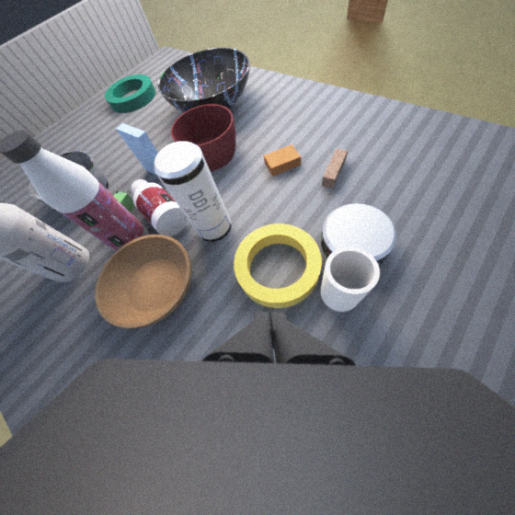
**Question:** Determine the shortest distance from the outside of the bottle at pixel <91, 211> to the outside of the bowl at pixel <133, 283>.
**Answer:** approximately 0.3 inches

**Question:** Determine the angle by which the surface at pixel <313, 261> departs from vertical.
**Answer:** approximately 90 deg

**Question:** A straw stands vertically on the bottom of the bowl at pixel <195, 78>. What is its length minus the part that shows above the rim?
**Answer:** approximately 2.4 inches

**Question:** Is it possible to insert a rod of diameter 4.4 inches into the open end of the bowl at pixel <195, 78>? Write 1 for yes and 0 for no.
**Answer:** 1

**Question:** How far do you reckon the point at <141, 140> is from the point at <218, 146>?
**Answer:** approximately 4.6 inches

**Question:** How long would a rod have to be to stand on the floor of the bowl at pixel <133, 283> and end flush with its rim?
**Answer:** approximately 1.1 inches

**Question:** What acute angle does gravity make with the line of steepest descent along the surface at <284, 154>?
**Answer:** approximately 90 deg

